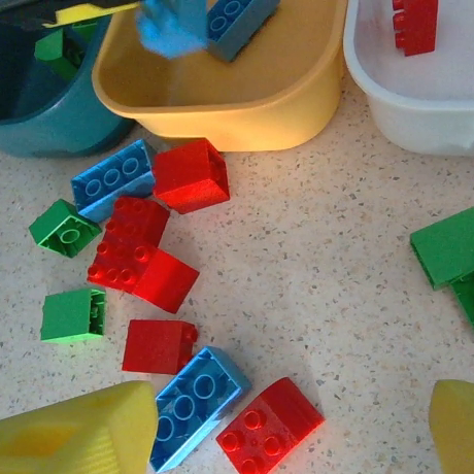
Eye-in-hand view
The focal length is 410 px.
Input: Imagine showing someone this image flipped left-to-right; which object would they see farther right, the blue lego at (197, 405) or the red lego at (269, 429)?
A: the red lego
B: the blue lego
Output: B
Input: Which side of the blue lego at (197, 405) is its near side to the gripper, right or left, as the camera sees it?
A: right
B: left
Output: A
